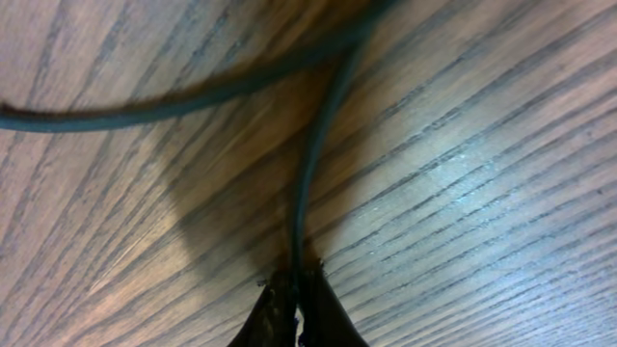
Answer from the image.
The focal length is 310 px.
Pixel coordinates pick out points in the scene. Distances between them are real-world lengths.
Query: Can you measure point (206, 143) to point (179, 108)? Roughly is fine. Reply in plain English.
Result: That's roughly 1 cm.
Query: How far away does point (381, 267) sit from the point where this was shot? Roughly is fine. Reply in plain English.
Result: It's 9 cm away.
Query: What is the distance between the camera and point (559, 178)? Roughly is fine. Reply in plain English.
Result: Depth: 7 cm.
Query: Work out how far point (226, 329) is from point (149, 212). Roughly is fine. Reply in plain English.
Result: I'd say 5 cm.
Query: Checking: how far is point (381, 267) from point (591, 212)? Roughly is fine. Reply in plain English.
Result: Best guess: 5 cm.
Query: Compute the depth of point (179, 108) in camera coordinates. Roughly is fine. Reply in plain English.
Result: Somewhere near 7 cm.
